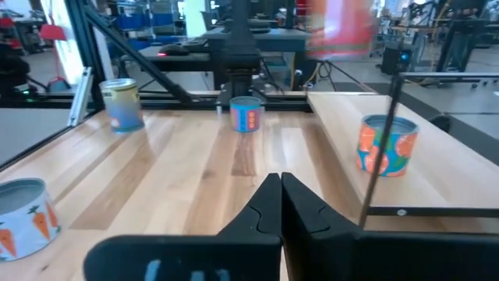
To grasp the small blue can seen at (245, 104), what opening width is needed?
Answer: Roughly 63 millimetres.
